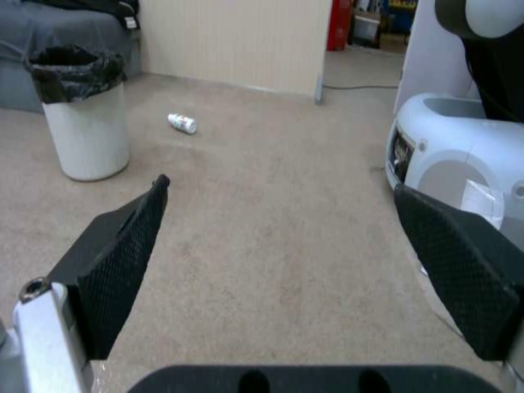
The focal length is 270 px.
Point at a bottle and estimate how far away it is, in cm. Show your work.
Location: (183, 123)
Opposite edges: (167, 118), (196, 128)
Span in the image = sqrt((196 - 167)**2 + (128 - 118)**2) = 31 px
Actual span ~ 13.4 cm
Depth = focal length * actual span / span in the image = 270 * 13.4 / 31 = 116.7 cm
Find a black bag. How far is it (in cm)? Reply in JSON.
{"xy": [70, 74], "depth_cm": 66.7}
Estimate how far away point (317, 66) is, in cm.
161.6
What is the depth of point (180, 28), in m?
1.655
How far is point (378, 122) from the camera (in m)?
1.428
